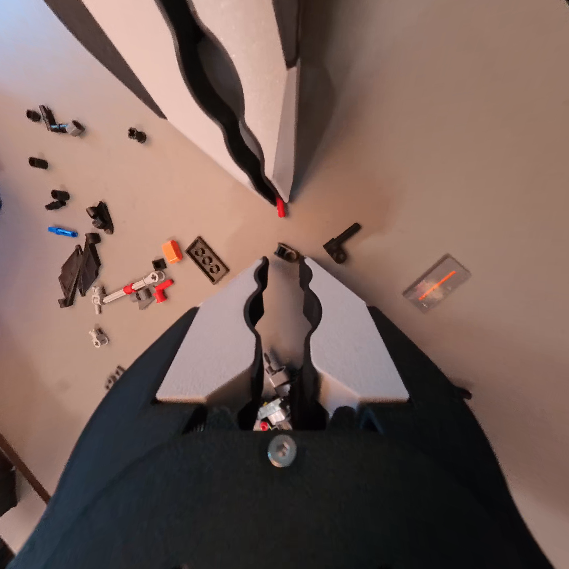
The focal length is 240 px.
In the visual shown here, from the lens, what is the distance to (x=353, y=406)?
0.062m

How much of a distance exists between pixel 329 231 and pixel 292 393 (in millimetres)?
112

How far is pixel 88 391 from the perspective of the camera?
0.762 ft

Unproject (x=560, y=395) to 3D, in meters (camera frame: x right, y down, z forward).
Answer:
(0.156, 0.062, 0.134)

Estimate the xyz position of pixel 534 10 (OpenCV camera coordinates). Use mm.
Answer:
(110, -121, 105)

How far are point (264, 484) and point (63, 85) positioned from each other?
10.43 inches

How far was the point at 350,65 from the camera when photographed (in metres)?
0.126

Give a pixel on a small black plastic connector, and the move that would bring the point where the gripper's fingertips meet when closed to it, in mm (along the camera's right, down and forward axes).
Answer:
(286,251), offset (1, -6, 1)

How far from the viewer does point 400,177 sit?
13.2 centimetres

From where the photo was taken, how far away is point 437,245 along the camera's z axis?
0.134 metres

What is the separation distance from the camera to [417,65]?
119 mm

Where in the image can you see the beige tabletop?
(461,154)

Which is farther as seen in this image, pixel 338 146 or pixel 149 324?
pixel 149 324

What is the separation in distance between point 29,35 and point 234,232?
0.654 ft

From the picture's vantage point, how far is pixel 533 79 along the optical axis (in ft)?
0.361

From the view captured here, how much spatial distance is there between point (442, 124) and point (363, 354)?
12.7 cm

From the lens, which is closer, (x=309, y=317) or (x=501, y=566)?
(x=501, y=566)

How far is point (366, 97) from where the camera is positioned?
127 mm

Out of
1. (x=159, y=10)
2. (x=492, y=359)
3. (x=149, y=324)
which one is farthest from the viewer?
(x=149, y=324)
